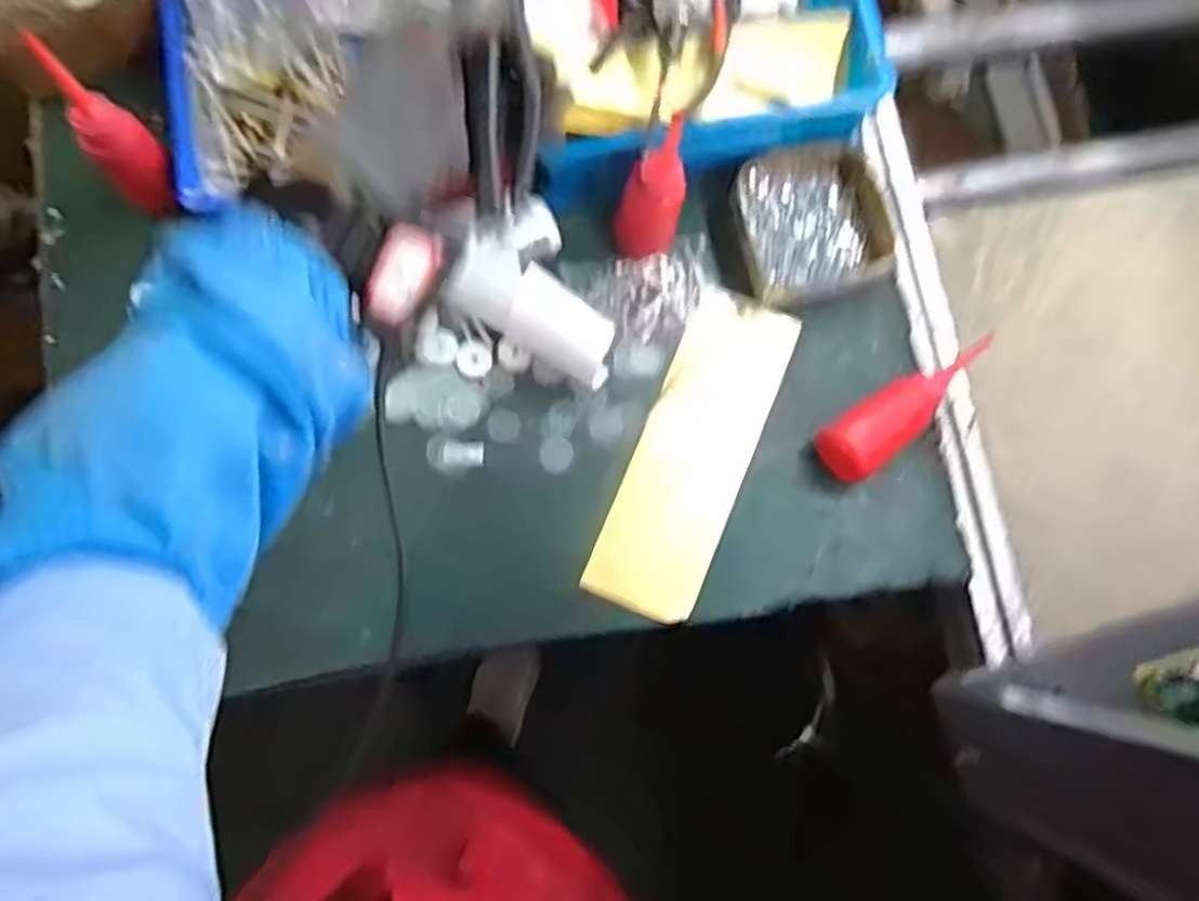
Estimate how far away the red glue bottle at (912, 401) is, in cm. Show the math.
Opposite edges: (819, 462), (992, 339)
Real span ≈ 16.7 cm
Span in pixels = √((992 − 819)² + (462 − 339)²) = 212 px
Focal length ≈ 800 px
Distance = focal length × real span ÷ span in pixels = 800 × 16.7 ÷ 212 = 63.0 cm
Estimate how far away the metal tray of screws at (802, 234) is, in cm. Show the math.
Opposite edges: (789, 147), (832, 296)
Real span ≈ 12.7 cm
Span in pixels = √((832 − 789)² + (296 − 147)²) = 155 px
Distance = focal length × real span ÷ span in pixels = 800 × 12.7 ÷ 155 = 65.5 cm
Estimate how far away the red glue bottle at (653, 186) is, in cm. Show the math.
Opposite edges: (675, 115), (637, 259)
Real span ≈ 11.2 cm
Span in pixels = √((675 − 637)² + (259 − 115)²) = 149 px
Distance = focal length × real span ÷ span in pixels = 800 × 11.2 ÷ 149 = 60.1 cm
